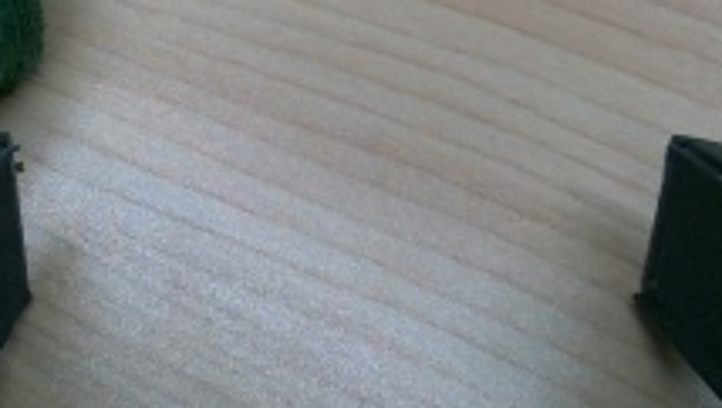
* **range to the spot at pixel x=494, y=284:** 4.1 inches
* **distance from camera to the spot at pixel x=18, y=123:** 4.1 inches
* **the spot at pixel x=197, y=396 distance from viewpoint:** 3.7 inches
* **extra camera distance the spot at pixel x=237, y=5 compared to the spot at pixel x=45, y=274:** 0.8 inches
* **measured depth of the spot at pixel x=447, y=257:** 4.1 inches
* **camera-to-spot at pixel x=35, y=402 distance:** 3.6 inches
* **true distance the spot at pixel x=18, y=123 to the spot at pixel x=45, y=274:** 1.0 inches
* **the spot at pixel x=197, y=396–the spot at pixel x=35, y=402 distance:** 0.8 inches
